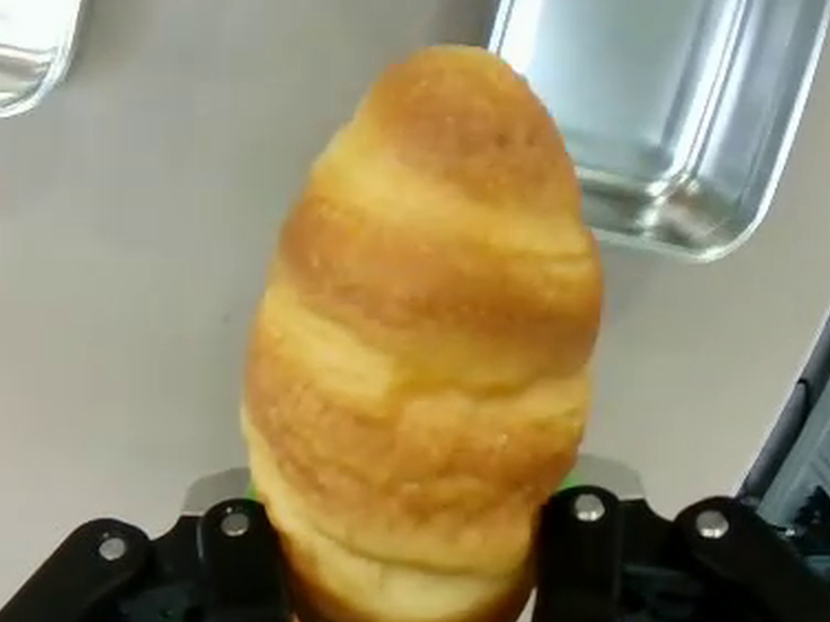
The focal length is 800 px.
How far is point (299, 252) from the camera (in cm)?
10.3
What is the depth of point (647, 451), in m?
0.388
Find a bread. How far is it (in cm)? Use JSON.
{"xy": [427, 320], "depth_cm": 9.3}
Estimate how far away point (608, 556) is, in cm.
9.1
